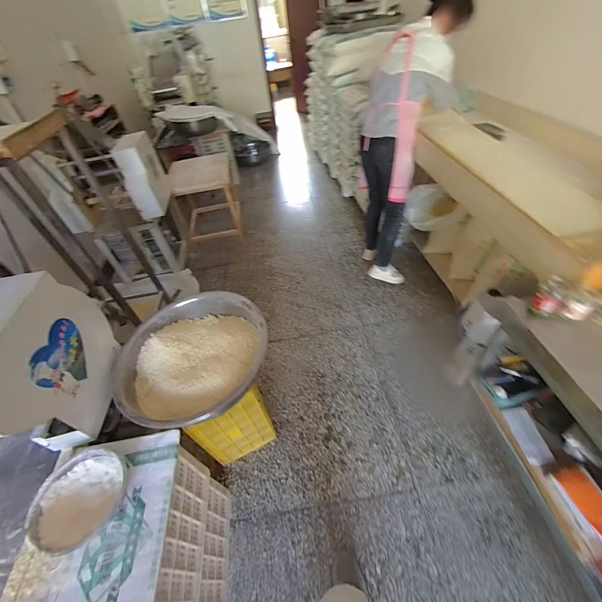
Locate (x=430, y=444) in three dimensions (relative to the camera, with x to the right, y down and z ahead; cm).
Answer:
(57.8, 63.8, 131.1)

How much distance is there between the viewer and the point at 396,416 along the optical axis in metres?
1.419

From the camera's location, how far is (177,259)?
7.428 ft

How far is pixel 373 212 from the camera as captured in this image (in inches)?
82.80

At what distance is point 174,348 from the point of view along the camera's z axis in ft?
3.459

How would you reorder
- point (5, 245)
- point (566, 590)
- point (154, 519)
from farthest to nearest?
point (566, 590), point (5, 245), point (154, 519)

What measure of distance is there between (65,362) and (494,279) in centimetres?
196.4

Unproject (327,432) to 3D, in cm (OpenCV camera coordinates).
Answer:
(12.8, 62.6, 140.3)

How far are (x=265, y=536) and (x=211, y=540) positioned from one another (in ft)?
0.774

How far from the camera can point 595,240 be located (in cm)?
109.0

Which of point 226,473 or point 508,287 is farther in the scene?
point 508,287

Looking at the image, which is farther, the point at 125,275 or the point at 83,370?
the point at 125,275

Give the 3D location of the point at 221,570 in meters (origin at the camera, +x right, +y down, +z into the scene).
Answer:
(-0.273, 0.927, 1.011)

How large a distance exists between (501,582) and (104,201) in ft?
7.577

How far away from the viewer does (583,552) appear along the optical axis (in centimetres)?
80.6

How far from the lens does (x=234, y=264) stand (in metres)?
2.474

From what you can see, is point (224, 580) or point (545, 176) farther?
point (545, 176)

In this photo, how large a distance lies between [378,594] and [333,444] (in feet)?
1.655

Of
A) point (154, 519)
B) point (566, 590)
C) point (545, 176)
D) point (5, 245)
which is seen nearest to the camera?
point (154, 519)

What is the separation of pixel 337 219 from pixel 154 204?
1.590 metres

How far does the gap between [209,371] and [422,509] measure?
38.94 inches

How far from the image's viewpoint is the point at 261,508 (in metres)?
1.197

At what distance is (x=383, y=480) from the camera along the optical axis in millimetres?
1234
